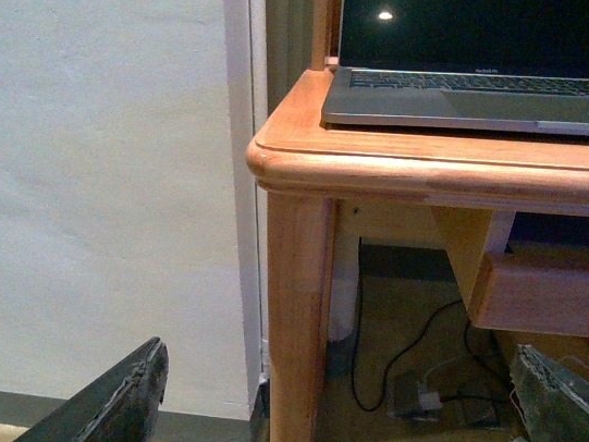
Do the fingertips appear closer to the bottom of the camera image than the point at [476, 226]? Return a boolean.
True
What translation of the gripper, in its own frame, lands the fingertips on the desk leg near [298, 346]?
Left by 0.9 cm / down by 15.7 cm / forward by 18.8 cm
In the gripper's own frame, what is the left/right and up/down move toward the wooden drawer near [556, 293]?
Right by 15.0 cm / down by 7.8 cm
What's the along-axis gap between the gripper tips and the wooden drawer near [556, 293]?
Approx. 14.4 cm
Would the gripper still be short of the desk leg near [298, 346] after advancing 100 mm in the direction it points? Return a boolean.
True
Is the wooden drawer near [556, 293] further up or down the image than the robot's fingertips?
Up
